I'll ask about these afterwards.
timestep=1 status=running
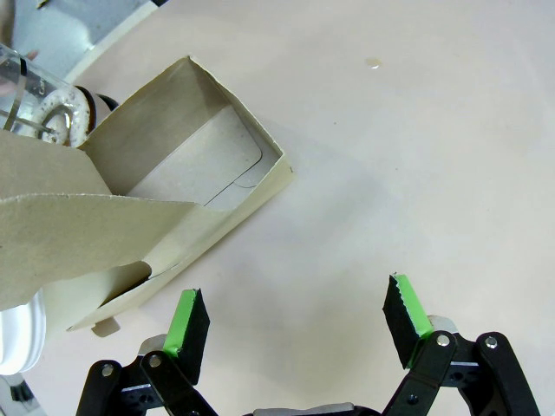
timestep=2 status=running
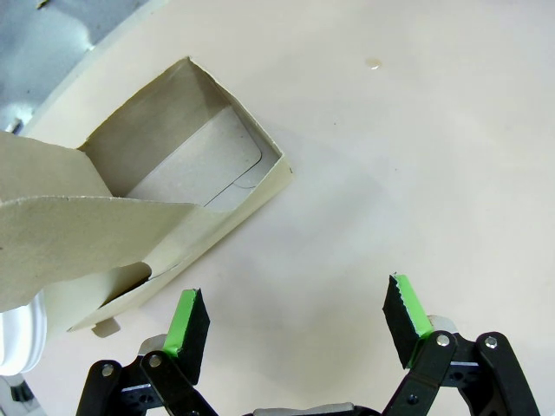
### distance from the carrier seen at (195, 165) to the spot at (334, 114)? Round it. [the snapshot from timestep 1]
0.12 m.

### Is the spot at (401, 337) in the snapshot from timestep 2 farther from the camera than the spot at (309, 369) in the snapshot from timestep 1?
Nope.

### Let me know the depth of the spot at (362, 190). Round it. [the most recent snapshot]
0.24 m.

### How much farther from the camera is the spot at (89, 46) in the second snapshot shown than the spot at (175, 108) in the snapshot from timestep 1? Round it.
1.21 m.

